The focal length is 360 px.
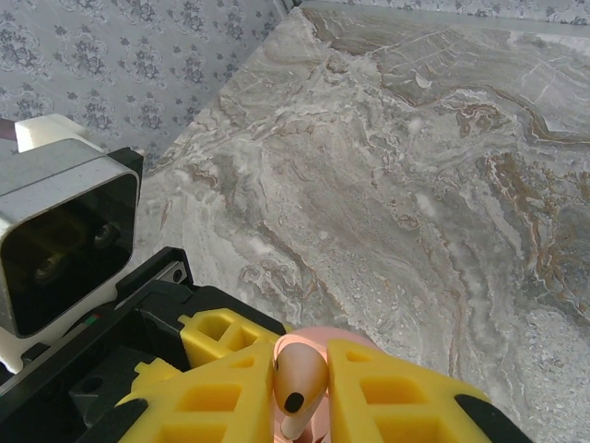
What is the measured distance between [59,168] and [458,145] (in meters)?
0.389

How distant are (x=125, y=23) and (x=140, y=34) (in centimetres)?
2.6

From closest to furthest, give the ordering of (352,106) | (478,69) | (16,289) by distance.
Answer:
(16,289) < (478,69) < (352,106)

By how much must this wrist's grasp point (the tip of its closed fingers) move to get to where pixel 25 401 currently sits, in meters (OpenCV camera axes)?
(-0.077, 0.015, 0.007)

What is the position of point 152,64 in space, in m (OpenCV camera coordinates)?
(-0.241, -0.265, 0.600)

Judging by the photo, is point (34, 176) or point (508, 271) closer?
point (34, 176)

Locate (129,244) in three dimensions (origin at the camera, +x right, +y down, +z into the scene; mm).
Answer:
(-55, 7, 119)

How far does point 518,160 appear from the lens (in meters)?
0.356

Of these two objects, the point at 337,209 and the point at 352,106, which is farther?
the point at 352,106

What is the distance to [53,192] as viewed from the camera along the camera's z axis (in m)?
0.086

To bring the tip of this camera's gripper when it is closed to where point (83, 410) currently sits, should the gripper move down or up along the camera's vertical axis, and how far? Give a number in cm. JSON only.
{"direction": "down", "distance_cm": 2.0}

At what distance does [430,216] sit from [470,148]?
0.297 feet

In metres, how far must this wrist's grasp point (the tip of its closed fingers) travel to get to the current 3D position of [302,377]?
0.010

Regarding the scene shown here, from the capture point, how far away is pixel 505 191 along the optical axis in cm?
34.6

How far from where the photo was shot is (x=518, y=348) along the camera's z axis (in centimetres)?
28.4

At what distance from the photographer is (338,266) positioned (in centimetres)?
38.3

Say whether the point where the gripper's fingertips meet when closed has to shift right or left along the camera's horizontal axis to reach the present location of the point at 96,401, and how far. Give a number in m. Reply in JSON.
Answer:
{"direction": "left", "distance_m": 0.059}

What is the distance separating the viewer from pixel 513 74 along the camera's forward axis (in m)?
0.405

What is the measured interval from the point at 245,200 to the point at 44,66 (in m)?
0.344

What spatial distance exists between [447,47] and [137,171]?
47.3 centimetres

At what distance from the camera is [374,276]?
362 millimetres

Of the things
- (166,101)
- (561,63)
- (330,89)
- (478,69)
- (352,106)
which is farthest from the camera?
(166,101)

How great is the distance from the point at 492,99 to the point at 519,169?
0.325ft

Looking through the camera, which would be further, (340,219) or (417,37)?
(417,37)

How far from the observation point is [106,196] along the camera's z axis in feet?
0.320

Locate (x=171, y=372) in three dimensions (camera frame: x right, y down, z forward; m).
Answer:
(-0.039, 0.047, 0.111)

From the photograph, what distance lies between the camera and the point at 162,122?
25.81 inches
